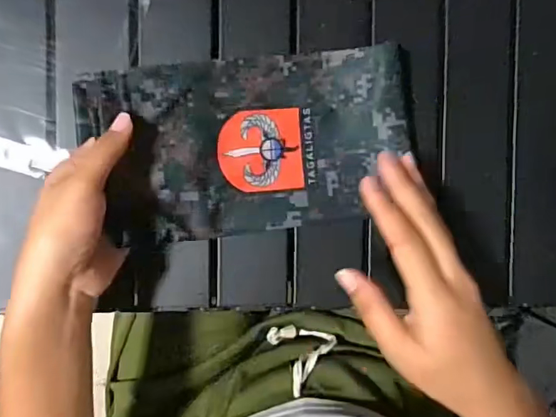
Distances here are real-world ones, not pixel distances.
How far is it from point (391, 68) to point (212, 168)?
145 millimetres

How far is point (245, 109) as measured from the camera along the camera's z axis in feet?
1.13

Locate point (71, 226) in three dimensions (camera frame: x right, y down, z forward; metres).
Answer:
(-0.119, 0.011, 0.273)

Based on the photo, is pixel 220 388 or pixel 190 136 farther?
pixel 220 388

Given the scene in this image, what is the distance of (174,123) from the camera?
330mm

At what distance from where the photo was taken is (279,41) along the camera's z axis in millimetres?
356

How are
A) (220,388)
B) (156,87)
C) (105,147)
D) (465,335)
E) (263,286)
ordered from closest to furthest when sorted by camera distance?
(465,335) → (105,147) → (156,87) → (263,286) → (220,388)

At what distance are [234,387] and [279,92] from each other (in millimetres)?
247

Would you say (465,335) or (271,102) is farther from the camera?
(271,102)

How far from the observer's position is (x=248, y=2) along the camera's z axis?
35.5 centimetres

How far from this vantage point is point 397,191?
11.14 inches

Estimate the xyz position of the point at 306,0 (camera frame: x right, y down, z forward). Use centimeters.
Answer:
(2.1, -15.7, 35.8)

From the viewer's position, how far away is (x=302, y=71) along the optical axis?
0.35 m

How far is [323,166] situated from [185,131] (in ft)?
0.34

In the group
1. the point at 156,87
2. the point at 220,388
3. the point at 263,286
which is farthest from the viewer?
the point at 220,388

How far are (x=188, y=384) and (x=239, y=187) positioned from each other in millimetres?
182

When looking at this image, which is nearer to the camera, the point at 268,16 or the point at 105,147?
the point at 105,147

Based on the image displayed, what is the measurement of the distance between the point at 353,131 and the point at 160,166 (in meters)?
0.14

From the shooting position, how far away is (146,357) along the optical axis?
0.41 m

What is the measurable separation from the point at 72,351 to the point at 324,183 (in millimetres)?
204

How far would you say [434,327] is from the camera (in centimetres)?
26.3

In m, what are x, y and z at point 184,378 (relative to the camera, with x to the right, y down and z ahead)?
(-0.080, 0.145, 0.405)

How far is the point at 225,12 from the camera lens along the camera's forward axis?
353mm
